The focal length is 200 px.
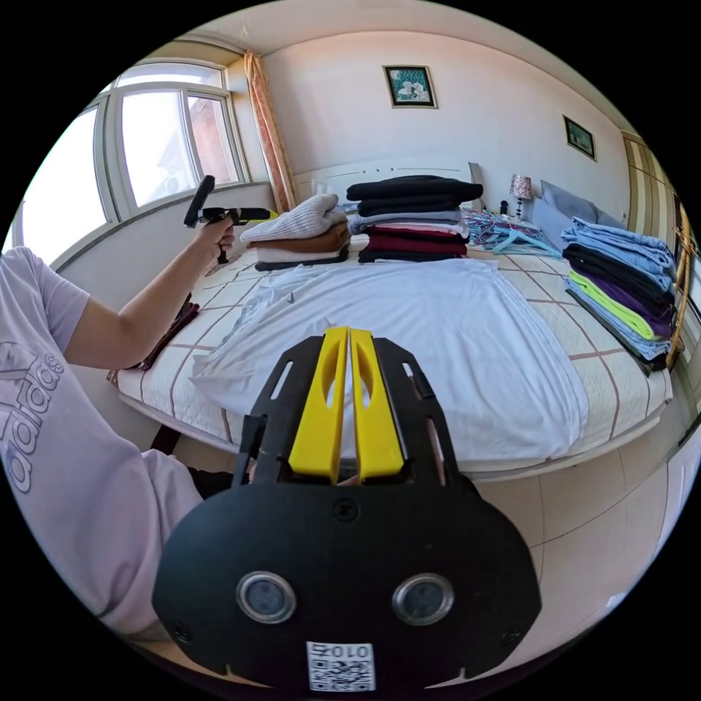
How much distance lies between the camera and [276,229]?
56.9 cm

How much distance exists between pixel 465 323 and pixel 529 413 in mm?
187

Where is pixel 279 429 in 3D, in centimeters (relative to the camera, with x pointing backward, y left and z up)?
(-6.8, 2.5, -2.6)

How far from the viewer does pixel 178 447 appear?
0.865 m

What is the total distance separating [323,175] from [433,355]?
2345 mm

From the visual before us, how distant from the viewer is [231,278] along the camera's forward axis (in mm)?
741

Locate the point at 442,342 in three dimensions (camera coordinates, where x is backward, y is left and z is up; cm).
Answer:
(-30.1, -14.5, 2.4)

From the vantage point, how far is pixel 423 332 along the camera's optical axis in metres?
0.323

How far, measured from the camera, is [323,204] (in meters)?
0.555

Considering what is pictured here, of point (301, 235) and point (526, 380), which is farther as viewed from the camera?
point (301, 235)

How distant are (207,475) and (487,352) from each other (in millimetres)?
488

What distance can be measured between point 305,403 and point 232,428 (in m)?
0.314

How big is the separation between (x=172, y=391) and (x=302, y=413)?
0.462 m

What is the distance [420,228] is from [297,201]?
1.857 m

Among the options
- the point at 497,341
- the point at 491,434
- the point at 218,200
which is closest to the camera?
the point at 491,434

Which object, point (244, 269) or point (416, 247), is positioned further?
point (244, 269)

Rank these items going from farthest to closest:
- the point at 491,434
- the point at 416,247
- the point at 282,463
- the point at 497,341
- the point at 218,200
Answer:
the point at 218,200, the point at 416,247, the point at 497,341, the point at 491,434, the point at 282,463

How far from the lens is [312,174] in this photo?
162.3 cm

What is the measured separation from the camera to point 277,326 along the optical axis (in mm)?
391

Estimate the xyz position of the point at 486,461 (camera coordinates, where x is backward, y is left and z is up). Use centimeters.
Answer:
(-21.9, -18.5, -14.0)

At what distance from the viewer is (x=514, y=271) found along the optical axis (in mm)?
474

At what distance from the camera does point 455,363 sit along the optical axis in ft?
0.890

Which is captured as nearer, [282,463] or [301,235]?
[282,463]
